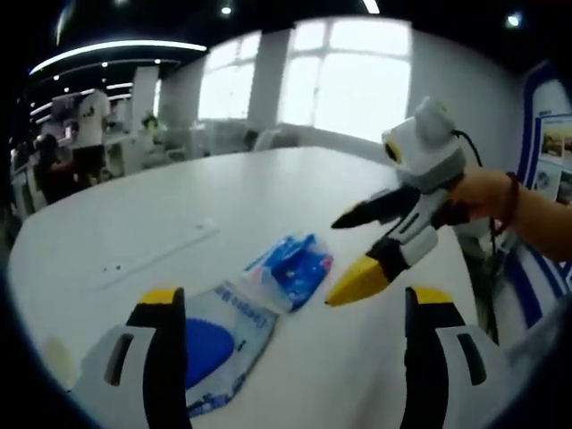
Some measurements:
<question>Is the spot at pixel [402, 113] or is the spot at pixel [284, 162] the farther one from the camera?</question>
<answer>spot at pixel [402, 113]</answer>
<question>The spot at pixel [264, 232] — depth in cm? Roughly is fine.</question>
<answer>39</answer>
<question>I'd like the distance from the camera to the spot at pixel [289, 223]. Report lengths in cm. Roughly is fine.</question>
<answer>44</answer>
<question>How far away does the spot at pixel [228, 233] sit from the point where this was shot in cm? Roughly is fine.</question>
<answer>36</answer>
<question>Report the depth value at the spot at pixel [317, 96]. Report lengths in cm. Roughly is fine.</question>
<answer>213</answer>
